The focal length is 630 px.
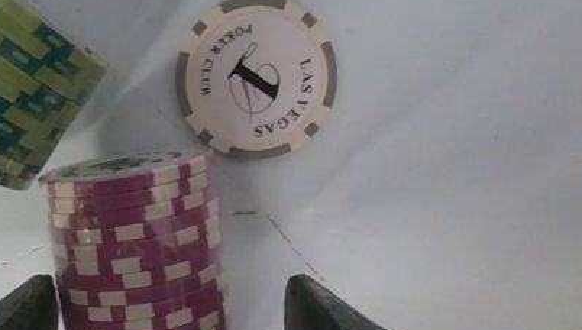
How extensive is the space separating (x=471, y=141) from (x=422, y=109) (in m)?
0.01

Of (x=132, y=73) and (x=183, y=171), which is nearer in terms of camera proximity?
(x=183, y=171)

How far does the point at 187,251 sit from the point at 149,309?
14 millimetres

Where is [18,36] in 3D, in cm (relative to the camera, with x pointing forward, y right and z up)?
(11.3, -5.2, 2.5)

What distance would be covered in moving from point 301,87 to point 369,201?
3.5 centimetres

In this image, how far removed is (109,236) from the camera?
12.1 centimetres

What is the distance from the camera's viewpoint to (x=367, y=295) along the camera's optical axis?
0.17 m

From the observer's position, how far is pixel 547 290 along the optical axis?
18.1 cm

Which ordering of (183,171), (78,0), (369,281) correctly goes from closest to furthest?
(183,171)
(78,0)
(369,281)

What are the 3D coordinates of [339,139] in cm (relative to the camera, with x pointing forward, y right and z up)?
(16.6, 1.2, 0.6)

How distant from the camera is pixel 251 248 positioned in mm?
166

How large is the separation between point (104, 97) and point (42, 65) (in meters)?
0.04

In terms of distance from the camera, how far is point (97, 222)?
0.395 ft

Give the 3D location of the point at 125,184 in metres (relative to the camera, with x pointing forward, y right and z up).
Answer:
(0.120, -0.033, -0.004)

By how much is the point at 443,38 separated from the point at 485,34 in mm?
10

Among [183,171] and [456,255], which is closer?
[183,171]

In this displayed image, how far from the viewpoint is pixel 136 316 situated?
0.12m

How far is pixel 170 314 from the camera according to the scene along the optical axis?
0.410 feet

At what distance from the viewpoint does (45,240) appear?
6.17 inches

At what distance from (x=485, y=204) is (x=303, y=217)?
1.87 inches

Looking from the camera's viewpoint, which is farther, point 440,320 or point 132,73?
point 440,320

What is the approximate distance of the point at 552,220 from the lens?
0.18 meters

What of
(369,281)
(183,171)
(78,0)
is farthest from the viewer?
(369,281)
